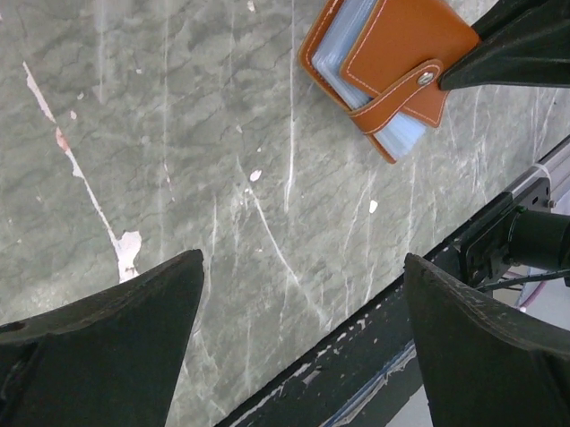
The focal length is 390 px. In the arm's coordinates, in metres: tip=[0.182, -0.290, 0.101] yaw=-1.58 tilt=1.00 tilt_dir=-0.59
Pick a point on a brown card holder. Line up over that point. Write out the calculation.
Brown card holder: pixel (415, 39)
Where the gripper would land: (203, 232)
Error right in the picture ~ 0.074 m
Error up in the picture ~ 0.100 m
Picture right, in the arm's axes = (cos(yaw), sin(yaw)) = (cos(-1.58), sin(-1.58)) = (-0.009, -1.000)
Picture up, in the arm's axes = (-sin(yaw), cos(yaw)) = (1.000, -0.009)
Move = error right * picture right + error up * picture up = 0.074 * (-0.009, -1.000) + 0.100 * (1.000, -0.009) = (0.099, -0.075) m
Target = tip + move = (0.182, -0.290) + (0.099, -0.075) = (0.281, -0.365) m
Distance to move = sqrt(0.099**2 + (-0.075)**2) = 0.124 m
Already lined up (within 0.02 m)? 0.124 >= 0.02, so no
